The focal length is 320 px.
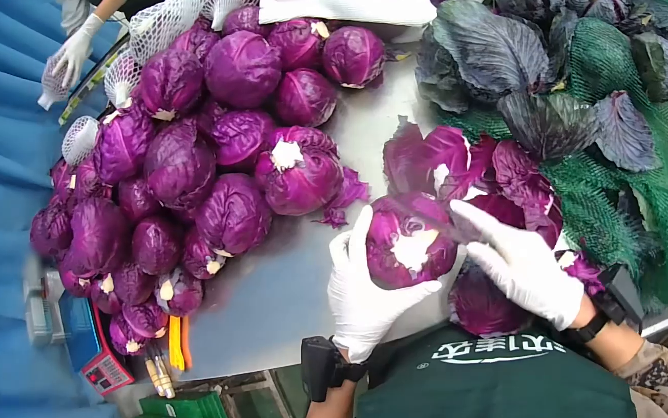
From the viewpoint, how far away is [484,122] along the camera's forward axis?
41.7 cm

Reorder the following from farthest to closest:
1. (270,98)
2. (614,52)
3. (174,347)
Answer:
1. (174,347)
2. (270,98)
3. (614,52)

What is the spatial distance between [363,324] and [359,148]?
0.260 meters

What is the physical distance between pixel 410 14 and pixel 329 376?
0.504 meters

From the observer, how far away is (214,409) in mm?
795

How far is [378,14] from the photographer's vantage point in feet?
1.364

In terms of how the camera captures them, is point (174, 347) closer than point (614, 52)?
No

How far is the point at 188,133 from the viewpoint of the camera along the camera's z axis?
38.4 cm

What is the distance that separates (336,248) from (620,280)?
1.028ft

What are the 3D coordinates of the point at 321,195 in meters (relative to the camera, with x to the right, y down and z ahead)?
(-0.017, -0.018, 0.420)

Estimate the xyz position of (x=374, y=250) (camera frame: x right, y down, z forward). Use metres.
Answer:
(0.044, 0.045, 0.337)

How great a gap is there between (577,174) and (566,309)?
7.64 inches

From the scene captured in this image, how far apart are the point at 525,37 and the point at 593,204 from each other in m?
0.239

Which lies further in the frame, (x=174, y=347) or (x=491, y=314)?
(x=174, y=347)

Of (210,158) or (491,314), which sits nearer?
(491,314)

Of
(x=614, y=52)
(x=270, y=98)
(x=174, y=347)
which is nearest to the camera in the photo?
(x=614, y=52)

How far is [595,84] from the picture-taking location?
0.308 meters

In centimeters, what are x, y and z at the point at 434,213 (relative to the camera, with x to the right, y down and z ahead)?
(10.8, 0.4, 32.6)

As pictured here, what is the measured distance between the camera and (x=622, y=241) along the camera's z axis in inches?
10.90

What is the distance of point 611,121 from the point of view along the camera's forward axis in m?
0.327

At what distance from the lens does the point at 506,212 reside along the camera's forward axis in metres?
0.355

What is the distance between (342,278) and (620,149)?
0.453 metres

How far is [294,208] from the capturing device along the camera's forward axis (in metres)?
0.417
